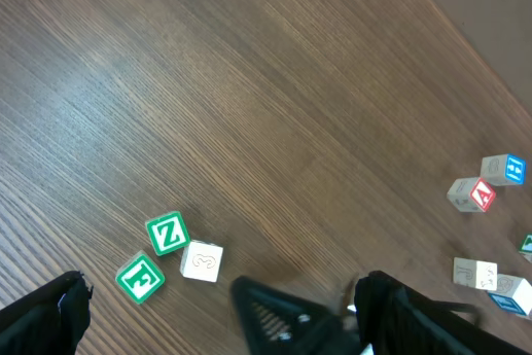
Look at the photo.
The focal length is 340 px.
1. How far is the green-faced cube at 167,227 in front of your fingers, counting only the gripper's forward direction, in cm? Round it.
16 cm
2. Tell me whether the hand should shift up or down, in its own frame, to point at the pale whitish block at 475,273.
down
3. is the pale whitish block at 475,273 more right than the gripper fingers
yes
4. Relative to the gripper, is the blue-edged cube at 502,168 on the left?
no
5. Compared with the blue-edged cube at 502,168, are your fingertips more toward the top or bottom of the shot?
bottom
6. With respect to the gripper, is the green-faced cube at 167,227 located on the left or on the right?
left
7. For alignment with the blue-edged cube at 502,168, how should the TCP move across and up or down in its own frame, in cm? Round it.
right 32 cm and down 10 cm
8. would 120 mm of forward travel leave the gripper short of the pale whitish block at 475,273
yes
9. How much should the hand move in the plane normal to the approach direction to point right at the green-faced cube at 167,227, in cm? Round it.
left 5 cm and down 9 cm
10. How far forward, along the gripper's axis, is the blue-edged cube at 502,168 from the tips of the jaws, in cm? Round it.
28 cm
